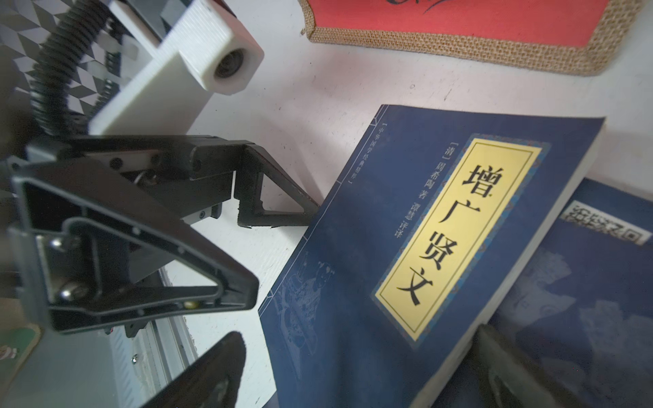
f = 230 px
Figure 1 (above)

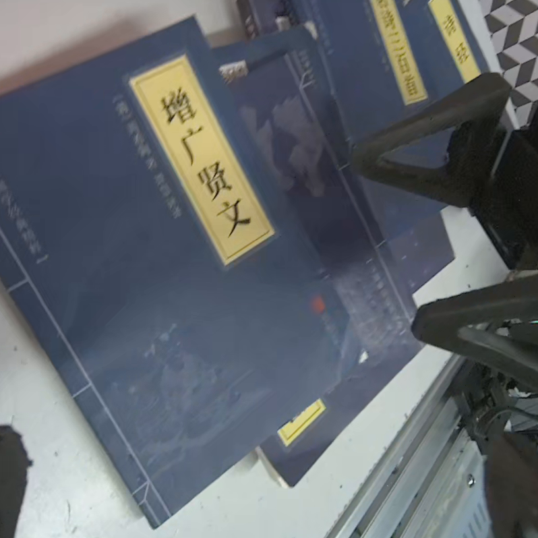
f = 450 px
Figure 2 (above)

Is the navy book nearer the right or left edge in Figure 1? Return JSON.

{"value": "right"}

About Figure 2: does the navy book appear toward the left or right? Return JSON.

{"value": "left"}

